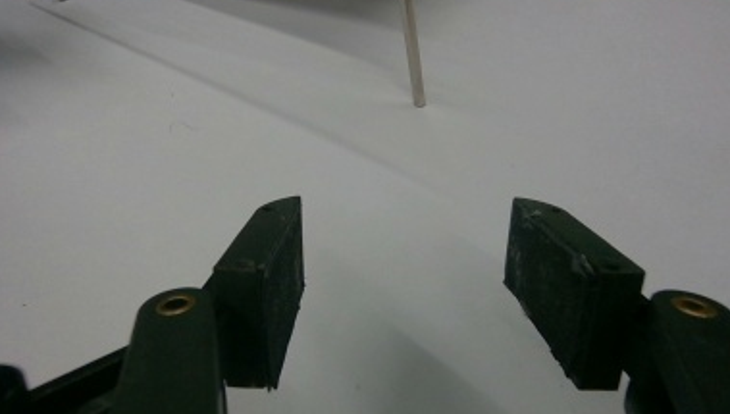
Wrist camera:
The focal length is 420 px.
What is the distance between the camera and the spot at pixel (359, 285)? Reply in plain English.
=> Somewhere near 14.6cm.
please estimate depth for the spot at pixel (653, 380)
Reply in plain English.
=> Somewhere near 6.1cm.
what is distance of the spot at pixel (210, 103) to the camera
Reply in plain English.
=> About 22.5cm.
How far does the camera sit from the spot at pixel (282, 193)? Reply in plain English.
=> Roughly 17.7cm from the viewpoint.
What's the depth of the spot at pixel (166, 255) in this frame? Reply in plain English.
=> Its depth is about 15.8cm.
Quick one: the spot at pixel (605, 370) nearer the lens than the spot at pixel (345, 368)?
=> yes
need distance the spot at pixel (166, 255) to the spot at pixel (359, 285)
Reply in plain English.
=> Just about 7.4cm.
